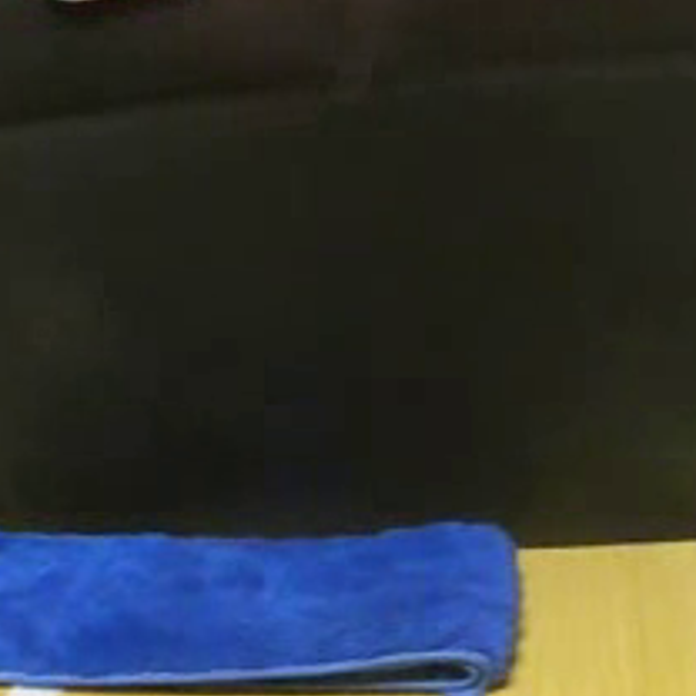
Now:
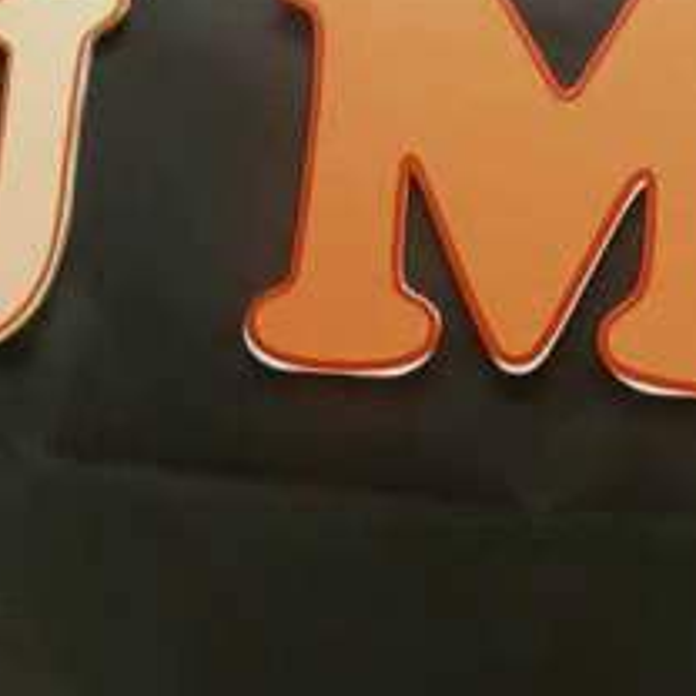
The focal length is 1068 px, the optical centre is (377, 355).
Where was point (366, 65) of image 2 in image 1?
out of view
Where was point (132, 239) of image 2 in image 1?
out of view
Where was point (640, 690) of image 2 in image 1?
[504, 266]
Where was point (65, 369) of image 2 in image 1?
out of view
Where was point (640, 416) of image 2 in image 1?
out of view
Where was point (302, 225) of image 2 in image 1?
out of view
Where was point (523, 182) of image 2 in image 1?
out of view
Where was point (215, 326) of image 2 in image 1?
out of view
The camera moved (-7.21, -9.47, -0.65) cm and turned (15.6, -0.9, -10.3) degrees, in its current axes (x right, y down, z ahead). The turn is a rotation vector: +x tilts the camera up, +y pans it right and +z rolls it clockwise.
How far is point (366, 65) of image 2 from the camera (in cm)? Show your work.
Match in image 1: out of view, so can't triangulate
Depth by eye ~ 57.9 cm
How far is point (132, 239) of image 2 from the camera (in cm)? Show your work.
Match in image 1: out of view, so can't triangulate
Depth by eye ~ 61.1 cm
